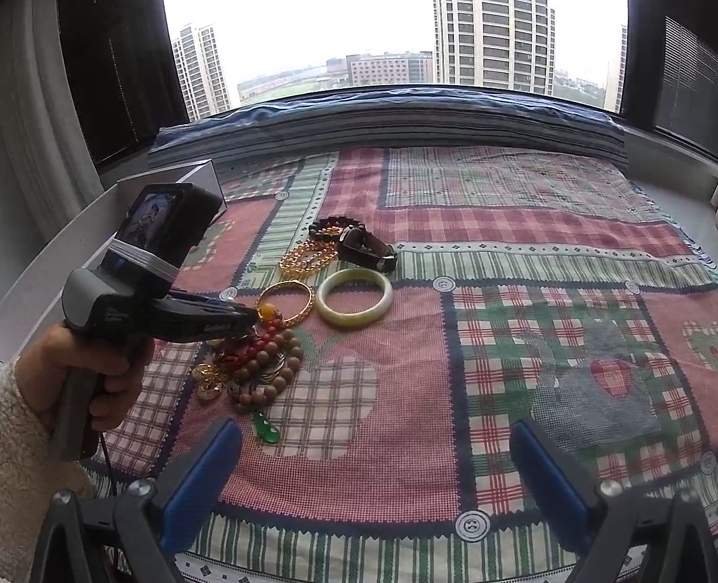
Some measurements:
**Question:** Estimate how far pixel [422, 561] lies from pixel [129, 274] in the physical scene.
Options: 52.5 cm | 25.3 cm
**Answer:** 25.3 cm

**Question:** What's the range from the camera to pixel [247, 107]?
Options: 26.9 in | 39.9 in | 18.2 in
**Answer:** 26.9 in

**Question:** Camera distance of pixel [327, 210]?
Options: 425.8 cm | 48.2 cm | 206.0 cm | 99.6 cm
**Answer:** 48.2 cm

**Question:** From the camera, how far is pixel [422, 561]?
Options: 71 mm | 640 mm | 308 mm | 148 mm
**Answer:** 148 mm

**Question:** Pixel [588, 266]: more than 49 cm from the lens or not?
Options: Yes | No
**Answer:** No

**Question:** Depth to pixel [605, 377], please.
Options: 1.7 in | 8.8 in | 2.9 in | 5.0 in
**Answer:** 8.8 in

